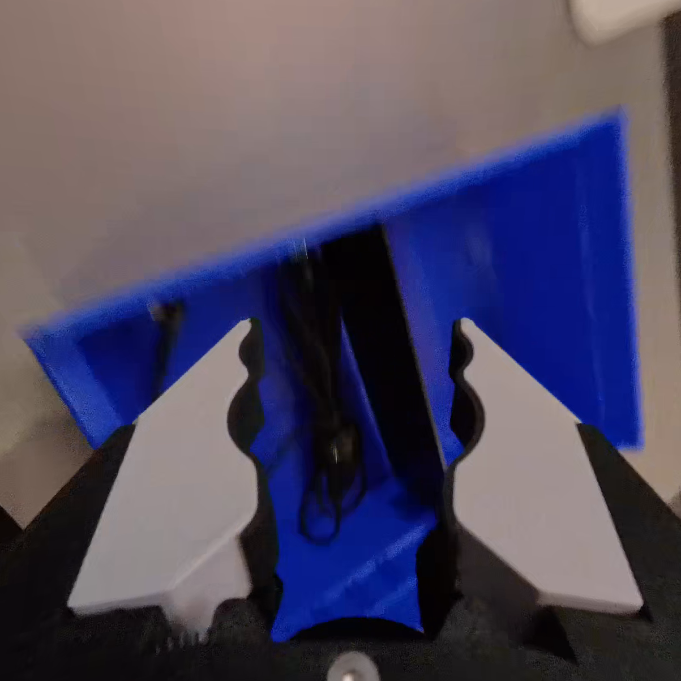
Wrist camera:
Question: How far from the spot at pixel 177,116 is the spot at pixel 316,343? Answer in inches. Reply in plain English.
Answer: Between the spot at pixel 316,343 and the spot at pixel 177,116, the distance is 5.4 inches.

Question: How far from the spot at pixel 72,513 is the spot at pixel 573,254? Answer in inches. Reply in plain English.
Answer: Between the spot at pixel 573,254 and the spot at pixel 72,513, the distance is 11.7 inches.

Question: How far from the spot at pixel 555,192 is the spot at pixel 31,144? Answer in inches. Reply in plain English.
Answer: Between the spot at pixel 31,144 and the spot at pixel 555,192, the distance is 10.9 inches.

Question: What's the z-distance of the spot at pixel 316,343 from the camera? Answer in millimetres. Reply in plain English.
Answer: The camera is separated from the spot at pixel 316,343 by 274 millimetres.

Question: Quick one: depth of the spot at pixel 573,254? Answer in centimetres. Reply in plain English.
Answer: In this image, the depth of the spot at pixel 573,254 is roughly 28.6 centimetres.

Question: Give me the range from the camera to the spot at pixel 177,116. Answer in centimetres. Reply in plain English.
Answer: Looking through the camera, the spot at pixel 177,116 is about 24.0 centimetres away.

